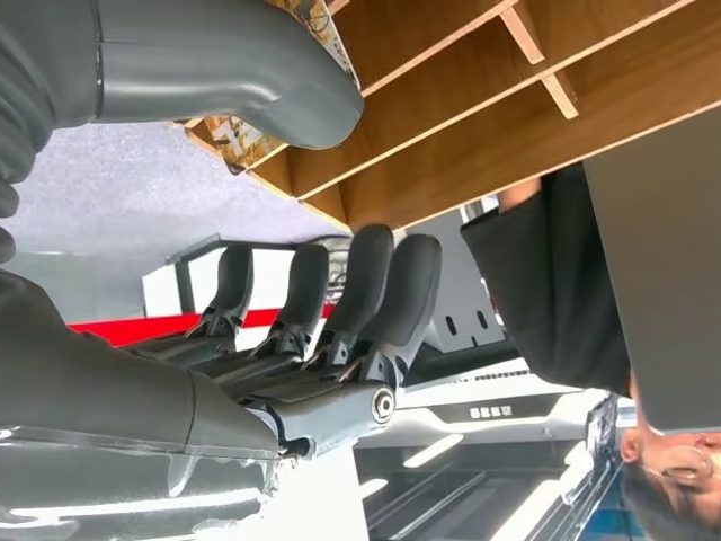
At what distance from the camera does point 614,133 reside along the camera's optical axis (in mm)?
140

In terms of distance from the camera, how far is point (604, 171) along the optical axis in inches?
8.32

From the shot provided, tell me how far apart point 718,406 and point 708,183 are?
83mm

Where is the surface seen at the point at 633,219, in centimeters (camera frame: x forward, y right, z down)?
(20.3, 11.2, -2.1)

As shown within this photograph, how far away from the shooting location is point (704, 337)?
0.18 m

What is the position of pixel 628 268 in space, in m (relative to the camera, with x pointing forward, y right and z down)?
(0.202, 0.109, -0.001)

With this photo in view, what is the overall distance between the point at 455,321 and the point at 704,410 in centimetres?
101.8

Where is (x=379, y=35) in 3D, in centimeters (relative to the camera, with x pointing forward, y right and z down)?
(13.3, 0.5, -6.4)

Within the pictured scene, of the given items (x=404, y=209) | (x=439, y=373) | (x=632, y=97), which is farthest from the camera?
(x=439, y=373)

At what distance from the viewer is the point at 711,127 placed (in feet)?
0.62

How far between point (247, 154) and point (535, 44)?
82 millimetres

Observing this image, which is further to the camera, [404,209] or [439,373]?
[439,373]

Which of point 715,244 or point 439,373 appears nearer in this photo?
point 715,244

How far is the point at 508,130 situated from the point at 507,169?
13 mm

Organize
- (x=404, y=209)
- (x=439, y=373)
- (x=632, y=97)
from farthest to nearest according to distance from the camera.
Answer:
(x=439, y=373) → (x=404, y=209) → (x=632, y=97)

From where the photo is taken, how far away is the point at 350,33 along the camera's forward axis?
0.14 metres

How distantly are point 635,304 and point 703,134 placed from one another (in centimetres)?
6.9

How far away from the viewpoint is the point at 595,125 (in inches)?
5.65

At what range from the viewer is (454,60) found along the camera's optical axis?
146 millimetres

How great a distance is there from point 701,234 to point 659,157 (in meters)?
0.04

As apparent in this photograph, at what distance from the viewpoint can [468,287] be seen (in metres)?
1.24

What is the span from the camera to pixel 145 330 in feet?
2.62

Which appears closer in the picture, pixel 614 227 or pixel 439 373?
pixel 614 227
